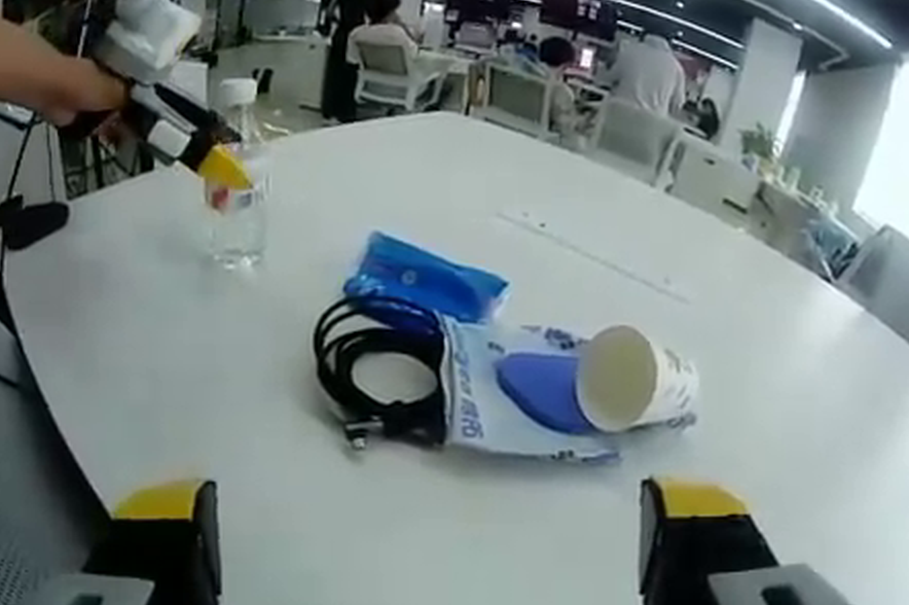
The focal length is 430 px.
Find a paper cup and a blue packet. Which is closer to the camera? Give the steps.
Paper cup: pixel (632, 381), depth ≈ 25.8 cm
Blue packet: pixel (400, 268), depth ≈ 39.2 cm
Compare the depths: 25.8 < 39.2
Closer to the camera: paper cup
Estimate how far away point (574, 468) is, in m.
0.27
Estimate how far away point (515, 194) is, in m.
0.69
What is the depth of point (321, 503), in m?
0.22
